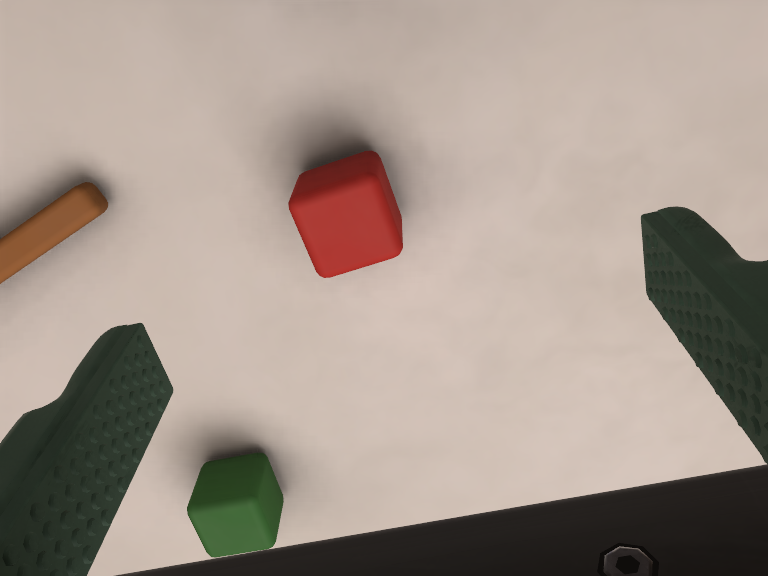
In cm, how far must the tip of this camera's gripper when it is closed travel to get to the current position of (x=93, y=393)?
6.3

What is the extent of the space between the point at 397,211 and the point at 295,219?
0.181 ft

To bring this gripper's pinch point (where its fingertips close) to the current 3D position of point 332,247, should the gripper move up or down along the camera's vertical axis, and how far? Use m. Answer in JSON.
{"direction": "up", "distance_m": 0.024}

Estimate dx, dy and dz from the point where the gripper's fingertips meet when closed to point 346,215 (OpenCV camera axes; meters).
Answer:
(-0.019, -0.038, 0.160)

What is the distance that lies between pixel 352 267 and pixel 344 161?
0.053 metres

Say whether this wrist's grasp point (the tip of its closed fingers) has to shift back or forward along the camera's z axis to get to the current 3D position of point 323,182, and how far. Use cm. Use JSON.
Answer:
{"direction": "forward", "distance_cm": 16.3}

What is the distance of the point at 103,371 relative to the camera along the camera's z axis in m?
0.137

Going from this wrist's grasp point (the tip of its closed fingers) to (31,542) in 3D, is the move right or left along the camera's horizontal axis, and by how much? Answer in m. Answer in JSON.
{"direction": "left", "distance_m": 0.055}

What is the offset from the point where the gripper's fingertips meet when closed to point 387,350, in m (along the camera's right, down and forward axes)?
(0.001, 0.032, 0.249)

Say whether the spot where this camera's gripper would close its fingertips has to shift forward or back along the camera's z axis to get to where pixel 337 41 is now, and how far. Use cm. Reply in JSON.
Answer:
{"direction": "forward", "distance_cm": 17.0}

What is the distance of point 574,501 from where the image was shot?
63 mm

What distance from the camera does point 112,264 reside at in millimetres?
378

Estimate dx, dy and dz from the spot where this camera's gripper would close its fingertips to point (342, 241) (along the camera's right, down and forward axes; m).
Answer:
(-0.021, -0.026, 0.166)

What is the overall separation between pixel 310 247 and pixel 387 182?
5.2 cm

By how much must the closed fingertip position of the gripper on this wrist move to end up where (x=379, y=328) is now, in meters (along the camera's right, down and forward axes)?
(-0.004, 0.019, 0.242)

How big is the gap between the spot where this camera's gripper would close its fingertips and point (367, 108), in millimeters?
206

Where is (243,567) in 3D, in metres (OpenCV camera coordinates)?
(-0.014, 0.027, 0.065)

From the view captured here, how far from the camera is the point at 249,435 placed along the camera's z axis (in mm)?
433

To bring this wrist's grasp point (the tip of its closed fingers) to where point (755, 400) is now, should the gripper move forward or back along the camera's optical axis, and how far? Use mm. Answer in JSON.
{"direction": "back", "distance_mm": 52}

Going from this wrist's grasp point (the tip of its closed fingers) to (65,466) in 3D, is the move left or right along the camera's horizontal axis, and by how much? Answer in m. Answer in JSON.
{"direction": "left", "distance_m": 0.056}
